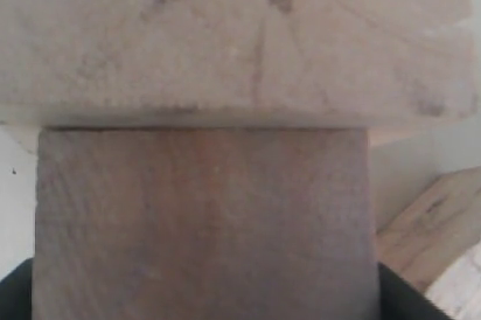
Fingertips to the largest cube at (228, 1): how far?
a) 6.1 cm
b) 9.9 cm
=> a) 6.1 cm
